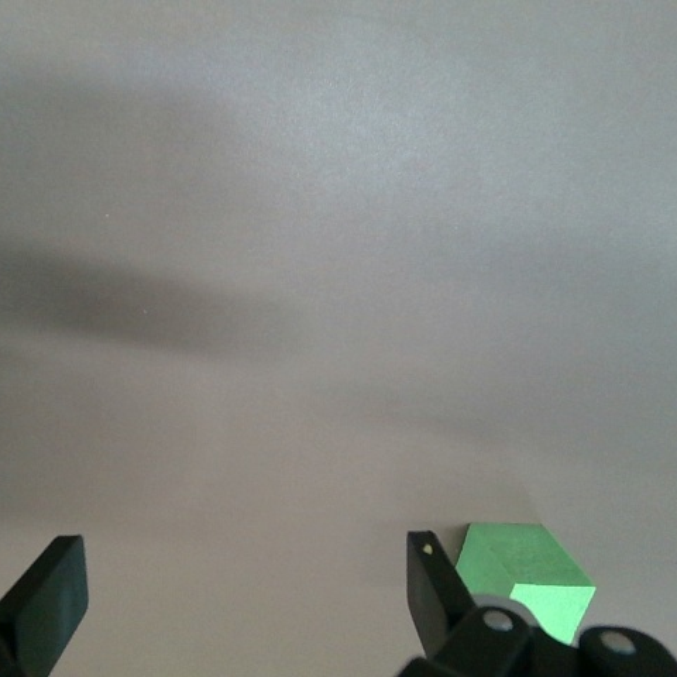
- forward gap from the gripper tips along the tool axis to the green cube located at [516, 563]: 18.2 cm
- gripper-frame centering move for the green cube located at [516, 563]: right: 16.7 cm, down: 11.0 cm
